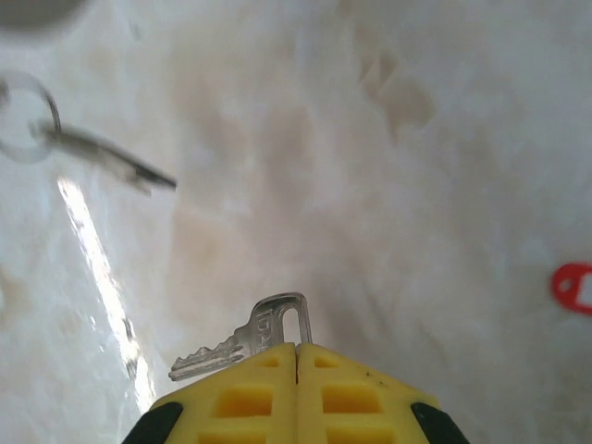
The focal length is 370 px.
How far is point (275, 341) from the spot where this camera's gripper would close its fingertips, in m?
0.011

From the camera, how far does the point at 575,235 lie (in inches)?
6.51

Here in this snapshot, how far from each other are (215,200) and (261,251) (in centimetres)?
3.0

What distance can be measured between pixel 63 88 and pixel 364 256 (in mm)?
158

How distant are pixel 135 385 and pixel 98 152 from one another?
4.03 inches

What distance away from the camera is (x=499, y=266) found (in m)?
0.162

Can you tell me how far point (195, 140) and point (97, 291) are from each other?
0.257 ft

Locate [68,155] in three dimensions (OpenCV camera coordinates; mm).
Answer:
(-102, -31, 162)

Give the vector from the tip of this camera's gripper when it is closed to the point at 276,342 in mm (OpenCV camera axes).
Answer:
(-6, -3, 9)

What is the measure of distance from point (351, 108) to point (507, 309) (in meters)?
0.114

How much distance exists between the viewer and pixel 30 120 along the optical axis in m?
0.164

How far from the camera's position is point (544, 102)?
0.174 metres

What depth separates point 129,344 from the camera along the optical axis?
0.496 ft

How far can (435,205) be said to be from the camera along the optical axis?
16.5 cm

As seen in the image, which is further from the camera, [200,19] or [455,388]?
[200,19]

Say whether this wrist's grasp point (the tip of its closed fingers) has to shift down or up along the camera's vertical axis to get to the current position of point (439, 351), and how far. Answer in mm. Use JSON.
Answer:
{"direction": "down", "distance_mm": 19}

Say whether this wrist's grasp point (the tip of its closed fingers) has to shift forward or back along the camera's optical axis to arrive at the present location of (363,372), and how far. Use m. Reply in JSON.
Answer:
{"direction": "back", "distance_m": 0.019}

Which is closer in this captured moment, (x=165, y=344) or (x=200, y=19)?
(x=165, y=344)

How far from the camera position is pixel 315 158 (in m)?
0.166

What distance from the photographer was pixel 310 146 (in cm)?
16.7

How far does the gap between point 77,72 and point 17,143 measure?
4.2cm

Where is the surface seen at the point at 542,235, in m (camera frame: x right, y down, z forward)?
(0.113, 0.004, 0.165)

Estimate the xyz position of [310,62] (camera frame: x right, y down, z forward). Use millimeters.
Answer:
(7, -78, 173)

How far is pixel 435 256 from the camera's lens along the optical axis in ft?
0.530
